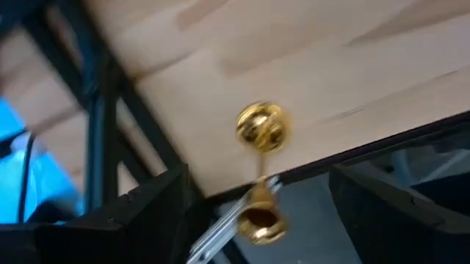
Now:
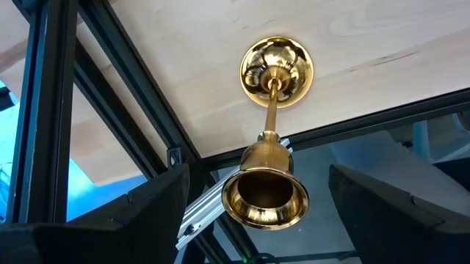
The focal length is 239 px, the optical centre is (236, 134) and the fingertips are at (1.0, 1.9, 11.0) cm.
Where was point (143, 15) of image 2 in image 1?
[162, 91]
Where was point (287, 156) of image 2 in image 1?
[273, 195]
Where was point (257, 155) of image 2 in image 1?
[253, 197]
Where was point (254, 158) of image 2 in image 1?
[252, 199]
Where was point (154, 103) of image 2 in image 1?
[168, 154]
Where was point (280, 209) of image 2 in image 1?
[270, 229]
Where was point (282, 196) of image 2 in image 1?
[271, 221]
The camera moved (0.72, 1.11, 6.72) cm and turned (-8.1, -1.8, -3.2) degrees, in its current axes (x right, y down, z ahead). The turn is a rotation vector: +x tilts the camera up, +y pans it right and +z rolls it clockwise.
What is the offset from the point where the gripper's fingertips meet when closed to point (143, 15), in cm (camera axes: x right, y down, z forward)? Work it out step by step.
Same point in image 1: (162, 91)
Lens distortion: small
Without the rotation = (162, 91) rotated by (8.1, 1.8, 3.2) degrees = (171, 52)
Shift in y = 52 − 15 = 37 px
Pixels from centre = 52 − 134 = -82 px
Depth = (focal length × move down − pixels from centre × move ahead) / shift = (239 × 1.11 − (-82) × 6.72) / 37 = (265.29 − (-551.04)) / 37 = 816.33 / 37 = 22.1 cm
Right of the camera ≈ -8.8 cm
Down from the camera ≈ -11.2 cm
From the fingertips = (right, down, depth) − fingertips = (-8.8, -11.2, 22.1) − (1.0, 1.9, 11.0) = (-9.8, -13.1, 11.1) cm
Between the fingers? no
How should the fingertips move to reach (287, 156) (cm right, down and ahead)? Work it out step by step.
Same point in image 1: (273, 195)
Lens distortion: small
Without the rotation = (273, 195) rotated by (8.1, 1.8, 3.2) degrees = (277, 162)
Shift in x = 277 − 287 = -10 px
Pixels from centre = 277 − 236 = 41 px
Depth = (focal length × move right − pixels from centre × move ahead) / shift = (239 × 0.72 − 41 × 6.72) / (-10) = (172.08 − 275.52) / (-10) = -103.44 / (-10) = 10.3 cm
Right of the camera = (x − centre x) × depth / focal length = (287 − 236) × 10.3 / 239 = 2.2 cm
Down from the camera = (y − centre y) × depth / focal length = (156 − 134) × 10.3 / 239 = 0.9 cm
From the fingertips = (right, down, depth) − fingertips = (2.2, 0.9, 10.3) − (1.0, 1.9, 11.0) = (1.2, -1.0, -0.7) cm
Between the fingers? maybe
